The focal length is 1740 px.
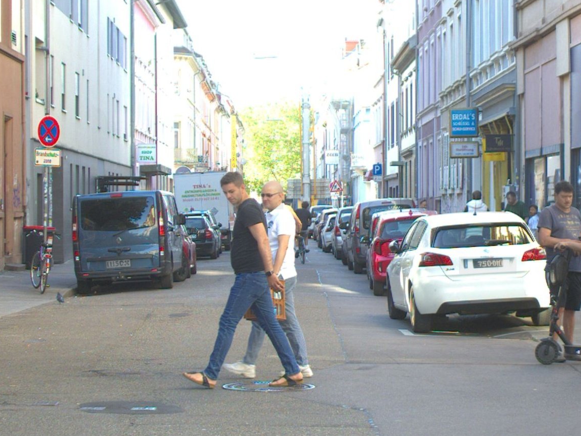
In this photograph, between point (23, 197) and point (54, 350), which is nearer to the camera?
point (54, 350)

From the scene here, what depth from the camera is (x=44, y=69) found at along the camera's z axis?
4437 centimetres

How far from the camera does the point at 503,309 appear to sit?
2162 cm

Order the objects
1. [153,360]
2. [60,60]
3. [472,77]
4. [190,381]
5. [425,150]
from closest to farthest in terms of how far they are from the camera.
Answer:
1. [190,381]
2. [153,360]
3. [60,60]
4. [472,77]
5. [425,150]

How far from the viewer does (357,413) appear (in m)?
13.1

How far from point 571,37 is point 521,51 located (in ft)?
25.6

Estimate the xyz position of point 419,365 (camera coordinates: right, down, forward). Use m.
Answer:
(1.26, 1.42, 16.97)

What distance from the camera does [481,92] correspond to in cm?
5098

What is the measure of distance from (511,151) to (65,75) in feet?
41.5

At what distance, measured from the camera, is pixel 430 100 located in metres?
72.5

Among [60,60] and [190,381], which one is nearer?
[190,381]

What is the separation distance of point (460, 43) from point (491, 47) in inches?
416

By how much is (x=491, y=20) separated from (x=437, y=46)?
20143mm

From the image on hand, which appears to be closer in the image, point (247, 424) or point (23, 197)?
point (247, 424)

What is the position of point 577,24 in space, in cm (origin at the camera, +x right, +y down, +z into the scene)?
(537, -359, 3267)

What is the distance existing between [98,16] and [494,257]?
36552mm

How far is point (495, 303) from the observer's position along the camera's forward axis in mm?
21242

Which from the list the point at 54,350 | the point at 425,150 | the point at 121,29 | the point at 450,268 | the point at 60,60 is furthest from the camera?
the point at 425,150

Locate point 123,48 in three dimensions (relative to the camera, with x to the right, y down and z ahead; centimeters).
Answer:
(-622, -628, 6486)

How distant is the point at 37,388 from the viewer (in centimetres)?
1476

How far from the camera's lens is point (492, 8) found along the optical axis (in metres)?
48.3

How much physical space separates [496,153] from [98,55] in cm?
1406

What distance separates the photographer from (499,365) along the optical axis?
17053 millimetres
